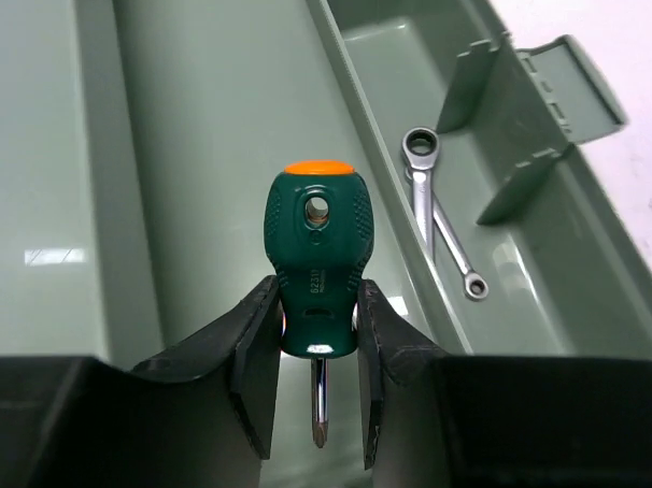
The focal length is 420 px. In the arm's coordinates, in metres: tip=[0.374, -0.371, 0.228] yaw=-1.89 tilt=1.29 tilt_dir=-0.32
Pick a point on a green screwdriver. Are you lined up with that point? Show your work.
Green screwdriver: at (317, 226)
Spot straight below the gripper: (320, 288)
Offset right in the picture ≈ 0.000 m
Offset up in the picture ≈ 0.006 m
Picture right, in the arm's axes = (cos(yaw), sin(yaw)) = (cos(-1.89), sin(-1.89)) = (-0.314, -0.949)
Picture up, in the arm's axes = (-sin(yaw), cos(yaw)) = (0.949, -0.314)
Move = offset right × picture right + offset up × picture up = 0.000 × (-0.314, -0.949) + 0.006 × (0.949, -0.314) = (0.006, -0.002) m
New position = tip + move = (0.374, -0.371) + (0.006, -0.002) = (0.380, -0.373) m
Length of the move = √(0.006² + (-0.002)²) = 0.006 m
Lined up (within 0.02 m)? 0.006 < 0.02, so yes
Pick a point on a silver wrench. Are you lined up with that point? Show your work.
Silver wrench: at (436, 209)
Spot straight below the gripper: (320, 288)
Offset right in the picture ≈ 0.095 m
Offset up in the picture ≈ 0.130 m
Picture right, in the arm's axes = (cos(yaw), sin(yaw)) = (cos(-1.89), sin(-1.89)) = (-0.314, -0.949)
Picture up, in the arm's axes = (-sin(yaw), cos(yaw)) = (0.949, -0.314)
Move = offset right × picture right + offset up × picture up = 0.095 × (-0.314, -0.949) + 0.130 × (0.949, -0.314) = (0.094, -0.131) m
New position = tip + move = (0.374, -0.371) + (0.094, -0.131) = (0.468, -0.502) m
Length of the move = √(0.094² + (-0.131)²) = 0.161 m
Lined up (within 0.02 m)? 0.161 ≥ 0.02, so no
